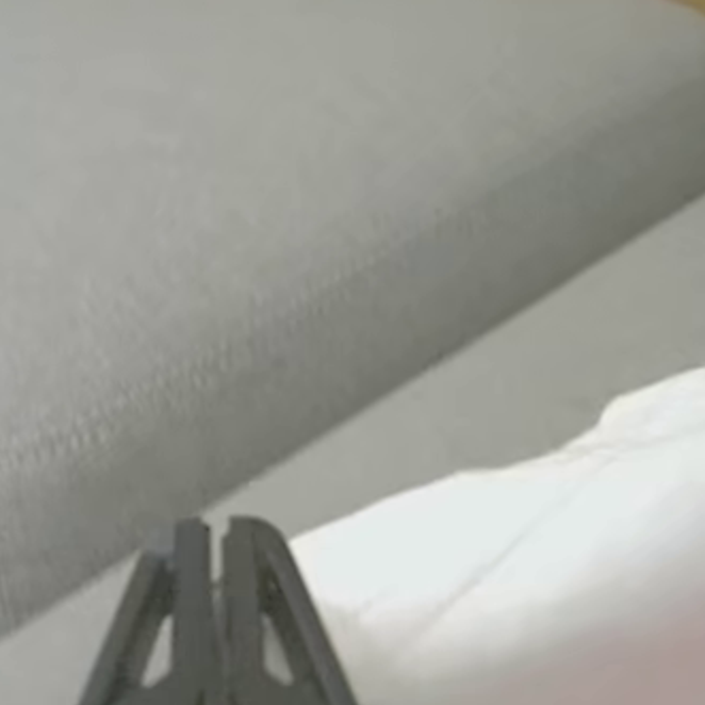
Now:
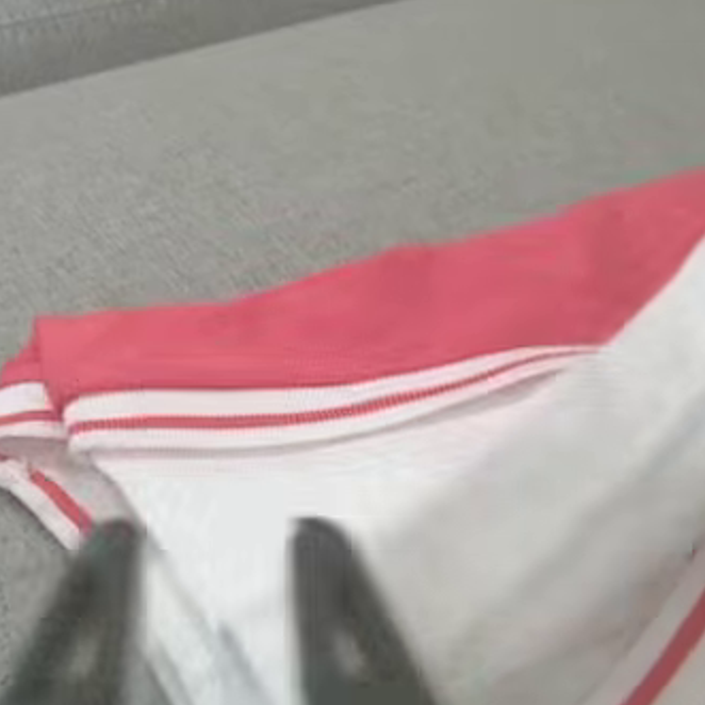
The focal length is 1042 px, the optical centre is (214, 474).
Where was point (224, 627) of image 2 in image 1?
out of view
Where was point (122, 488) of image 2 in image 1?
out of view
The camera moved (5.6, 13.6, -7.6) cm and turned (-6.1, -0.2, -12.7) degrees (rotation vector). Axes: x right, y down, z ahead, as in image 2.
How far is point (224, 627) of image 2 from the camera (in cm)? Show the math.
In image 1: out of view, so can't triangulate
Estimated depth ≈ 16.3 cm
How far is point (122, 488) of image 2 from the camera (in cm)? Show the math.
In image 1: out of view, so can't triangulate
Estimated depth ≈ 18.8 cm
